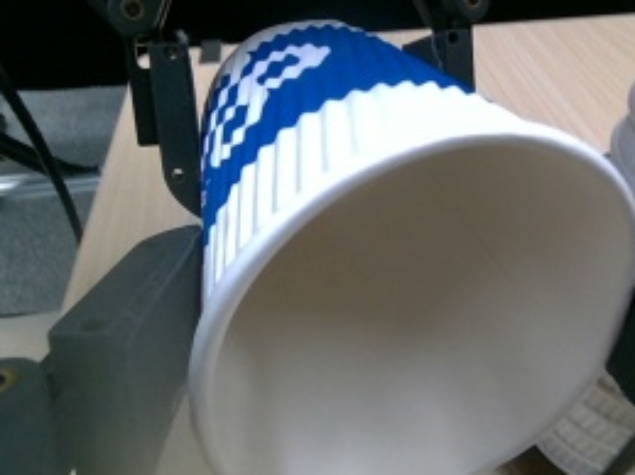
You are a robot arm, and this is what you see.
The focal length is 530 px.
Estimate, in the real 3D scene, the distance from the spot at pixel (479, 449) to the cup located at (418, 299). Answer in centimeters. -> 3.0 centimeters.
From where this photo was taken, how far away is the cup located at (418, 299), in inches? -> 4.2 inches.
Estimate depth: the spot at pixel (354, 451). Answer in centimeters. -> 9.5 centimeters.
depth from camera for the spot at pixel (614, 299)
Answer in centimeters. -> 8.1 centimeters.
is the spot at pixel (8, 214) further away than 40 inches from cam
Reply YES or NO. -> YES.
